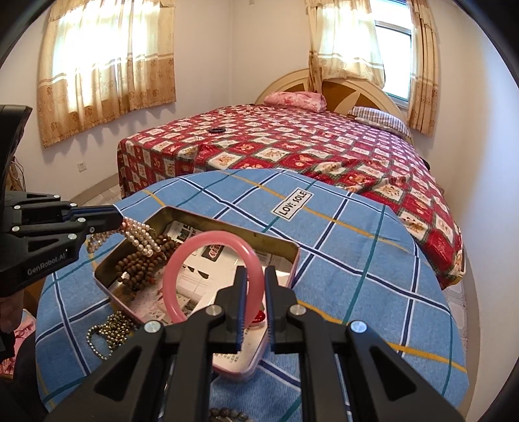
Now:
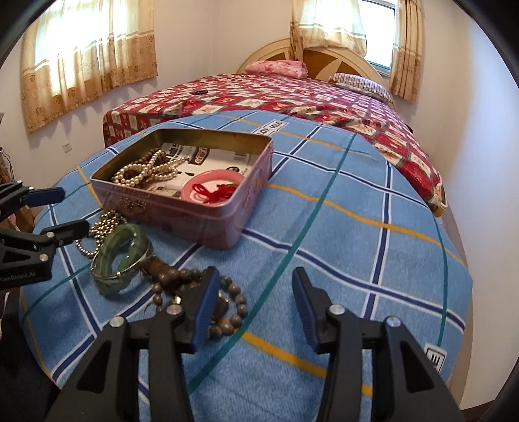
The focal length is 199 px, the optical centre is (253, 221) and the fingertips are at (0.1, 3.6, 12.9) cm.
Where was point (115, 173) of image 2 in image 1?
[121, 263]
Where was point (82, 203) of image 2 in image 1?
[88, 286]
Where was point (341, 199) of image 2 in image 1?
[364, 316]
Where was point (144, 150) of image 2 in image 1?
[152, 230]
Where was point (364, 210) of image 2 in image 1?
[385, 328]
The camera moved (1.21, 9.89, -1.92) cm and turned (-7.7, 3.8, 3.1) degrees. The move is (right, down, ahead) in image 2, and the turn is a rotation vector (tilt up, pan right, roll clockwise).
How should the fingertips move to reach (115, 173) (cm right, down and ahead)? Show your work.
Match in image 1: (121, 263)
Lens distortion: too large to triangulate
Depth by eye ≈ 21.7 cm
Right of the camera ≈ -18.6 cm
Down from the camera ≈ -6.5 cm
Offset = (right, down, depth) − fingertips = (-18.6, -6.5, 21.7) − (0.1, 3.6, 12.9) = (-18.7, -10.1, 8.8) cm
Between the fingers? no
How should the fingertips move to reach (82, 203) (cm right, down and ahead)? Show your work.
Match in image 1: (88, 286)
Lens distortion: too large to triangulate
Depth by eye ≈ 20.2 cm
Right of the camera ≈ -23.9 cm
Down from the camera ≈ -2.6 cm
Offset = (right, down, depth) − fingertips = (-23.9, -2.6, 20.2) − (0.1, 3.6, 12.9) = (-24.0, -6.2, 7.3) cm
Between the fingers? no
